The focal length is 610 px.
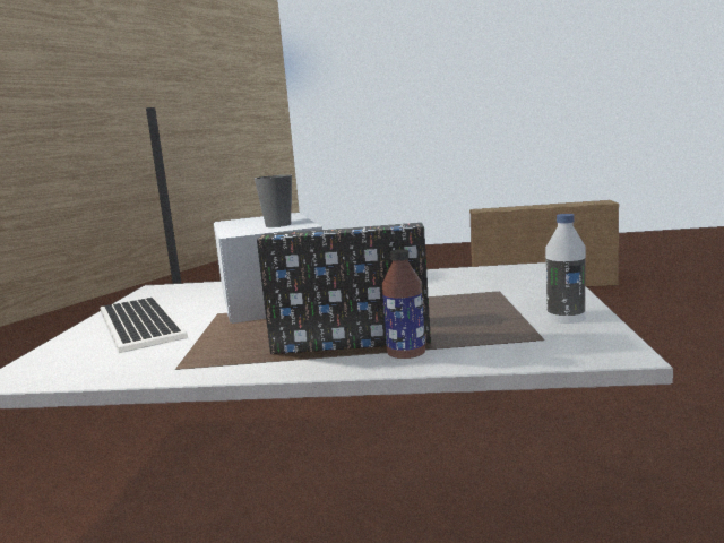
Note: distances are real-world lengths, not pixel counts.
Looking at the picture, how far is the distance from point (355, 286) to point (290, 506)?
1046 millimetres

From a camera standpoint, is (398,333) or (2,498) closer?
(398,333)

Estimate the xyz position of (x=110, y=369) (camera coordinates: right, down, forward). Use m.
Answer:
(-0.445, 0.173, 1.075)

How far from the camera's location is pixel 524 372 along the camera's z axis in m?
0.918

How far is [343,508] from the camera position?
5.863 feet

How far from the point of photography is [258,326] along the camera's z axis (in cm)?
124.8

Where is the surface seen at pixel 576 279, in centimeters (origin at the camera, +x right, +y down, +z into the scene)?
(38.8, 1.5, 110.0)

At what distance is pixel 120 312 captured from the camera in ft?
4.536

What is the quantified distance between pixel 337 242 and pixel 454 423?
1408mm

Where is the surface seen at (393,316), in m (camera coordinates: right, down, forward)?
(0.051, 0.073, 0.996)

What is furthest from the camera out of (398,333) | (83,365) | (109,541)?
(109,541)

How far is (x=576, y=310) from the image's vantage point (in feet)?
3.652

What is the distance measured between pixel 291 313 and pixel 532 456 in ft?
4.132

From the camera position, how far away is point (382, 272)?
3.417 feet

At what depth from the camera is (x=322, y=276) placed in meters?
1.045

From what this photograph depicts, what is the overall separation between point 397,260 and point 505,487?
3.721ft

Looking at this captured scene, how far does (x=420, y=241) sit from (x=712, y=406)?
5.753 feet

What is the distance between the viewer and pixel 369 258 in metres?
1.036

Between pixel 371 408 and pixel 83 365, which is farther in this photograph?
pixel 371 408

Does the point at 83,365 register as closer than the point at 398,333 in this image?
No

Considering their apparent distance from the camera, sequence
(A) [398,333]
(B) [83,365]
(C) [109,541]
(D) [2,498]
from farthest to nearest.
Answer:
(D) [2,498]
(C) [109,541]
(B) [83,365]
(A) [398,333]

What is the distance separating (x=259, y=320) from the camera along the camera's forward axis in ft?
4.222

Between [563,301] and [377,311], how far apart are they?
1.139 ft
